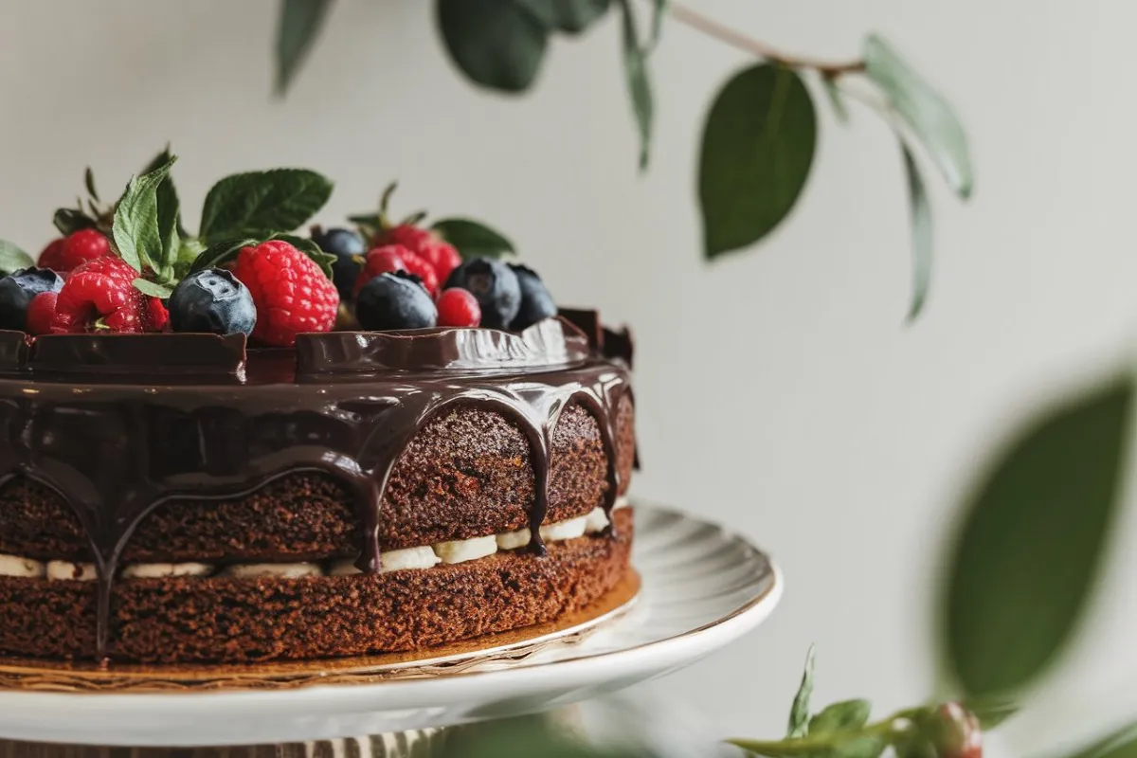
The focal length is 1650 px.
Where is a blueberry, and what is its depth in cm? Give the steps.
Pixel: (211, 303)
Endpoints: (170, 300), (256, 307)
Span in pixels = √((256 − 170)² + (307 − 300)²) = 86 px
Actual span ≈ 1.5 cm
Distance = focal length × actual span ÷ span in pixels = 1650 × 1.5 ÷ 86 = 28.8 cm
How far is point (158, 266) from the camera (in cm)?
30.9
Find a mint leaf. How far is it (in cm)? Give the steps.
Pixel: (262, 203)
Endpoints: (201, 217), (331, 186)
Span in pixels = √((331 − 201)² + (217 − 186)²) = 134 px
Actual span ≈ 2.7 cm
Distance = focal length × actual span ÷ span in pixels = 1650 × 2.7 ÷ 134 = 33.2 cm
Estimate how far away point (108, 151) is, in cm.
46.9
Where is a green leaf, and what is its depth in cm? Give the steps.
Pixel: (754, 154)
Endpoints: (715, 257), (779, 66)
Span in pixels = √((779 − 715)² + (257 − 66)²) = 201 px
Actual span ≈ 4.6 cm
Distance = focal length × actual span ÷ span in pixels = 1650 × 4.6 ÷ 201 = 37.8 cm
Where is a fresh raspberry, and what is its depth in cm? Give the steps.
Pixel: (285, 292)
Endpoints: (251, 246), (316, 331)
Span in pixels = √((316 − 251)² + (331 − 246)²) = 107 px
Actual span ≈ 2.0 cm
Distance = focal length × actual span ÷ span in pixels = 1650 × 2.0 ÷ 107 = 30.8 cm
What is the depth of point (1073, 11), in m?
0.48
